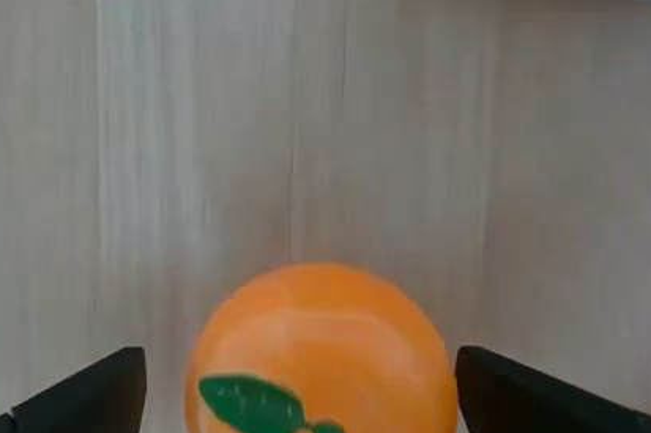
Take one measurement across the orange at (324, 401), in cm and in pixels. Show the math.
Real size ≈ 4.8 cm
Opposite edges: (185, 401), (456, 401)
Size in the image = 456 − 185 = 271 px
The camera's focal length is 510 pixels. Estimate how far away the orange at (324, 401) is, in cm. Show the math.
Distance = focal length × real size / size in the image = 510 × 4.8 / 271 = 9.0 cm
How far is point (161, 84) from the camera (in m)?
0.121
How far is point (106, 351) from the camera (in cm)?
13.0
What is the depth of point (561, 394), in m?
0.081
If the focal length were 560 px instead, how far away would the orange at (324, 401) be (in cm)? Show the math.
Distance = focal length × real size / size in the image = 560 × 4.8 / 271 = 9.9 cm
